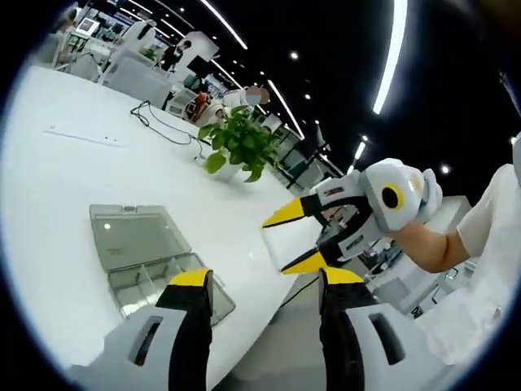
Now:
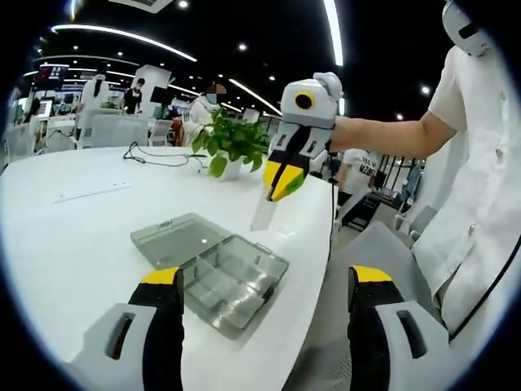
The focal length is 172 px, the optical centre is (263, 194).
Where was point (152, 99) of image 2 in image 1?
[189, 66]
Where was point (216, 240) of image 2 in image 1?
[172, 250]
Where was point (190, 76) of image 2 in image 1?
[234, 61]
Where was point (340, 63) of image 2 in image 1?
[377, 112]
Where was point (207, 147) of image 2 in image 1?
[213, 138]
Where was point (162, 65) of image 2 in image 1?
[214, 38]
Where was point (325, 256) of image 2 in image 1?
[278, 302]
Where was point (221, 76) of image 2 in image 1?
[262, 73]
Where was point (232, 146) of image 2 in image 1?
[237, 148]
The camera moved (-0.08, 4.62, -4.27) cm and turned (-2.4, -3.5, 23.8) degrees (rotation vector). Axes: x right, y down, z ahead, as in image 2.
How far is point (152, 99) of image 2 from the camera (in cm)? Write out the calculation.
In image 1: (189, 66)
Lens distortion: too large to triangulate
Estimated depth ≈ 263.2 cm
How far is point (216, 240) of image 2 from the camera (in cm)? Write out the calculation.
In image 1: (172, 250)
Lens distortion: too large to triangulate
Estimated depth ≈ 30.1 cm
